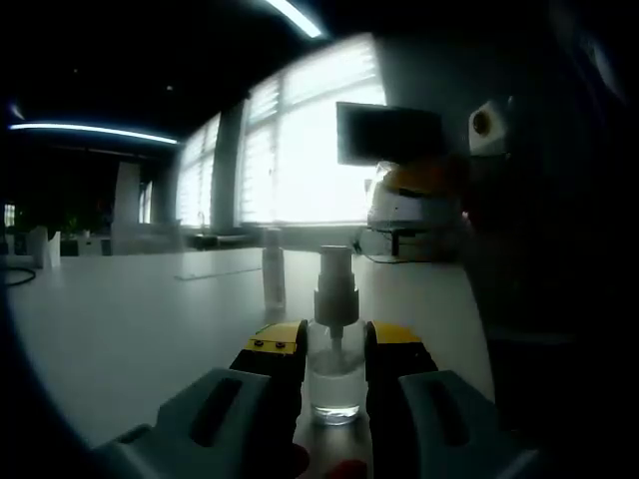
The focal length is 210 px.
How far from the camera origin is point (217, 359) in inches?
5.86

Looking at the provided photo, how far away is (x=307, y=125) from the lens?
1.70m

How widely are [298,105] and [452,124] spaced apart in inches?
56.29

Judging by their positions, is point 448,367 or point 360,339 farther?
point 448,367

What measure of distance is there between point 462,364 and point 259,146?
2.31 m

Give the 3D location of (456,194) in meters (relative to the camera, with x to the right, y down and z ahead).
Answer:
(0.100, -0.029, 0.140)

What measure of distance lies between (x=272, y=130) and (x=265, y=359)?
7.251 ft

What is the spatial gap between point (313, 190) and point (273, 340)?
1624mm

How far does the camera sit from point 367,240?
0.94m

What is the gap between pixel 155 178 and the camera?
3867mm

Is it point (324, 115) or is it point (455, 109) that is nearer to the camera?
point (455, 109)

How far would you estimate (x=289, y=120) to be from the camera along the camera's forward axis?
1.81 meters

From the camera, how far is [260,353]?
0.243ft

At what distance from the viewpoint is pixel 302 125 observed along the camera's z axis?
1.73m

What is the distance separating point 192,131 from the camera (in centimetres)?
295.8

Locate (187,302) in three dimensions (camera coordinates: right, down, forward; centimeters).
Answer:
(-23.2, 11.7, 28.4)

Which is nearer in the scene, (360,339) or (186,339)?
(360,339)

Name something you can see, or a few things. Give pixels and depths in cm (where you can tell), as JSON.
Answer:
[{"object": "dark monitor", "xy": [389, 135], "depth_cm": 95.6}, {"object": "white table", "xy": [140, 318]}, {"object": "small clear pump bottle", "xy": [335, 384]}]
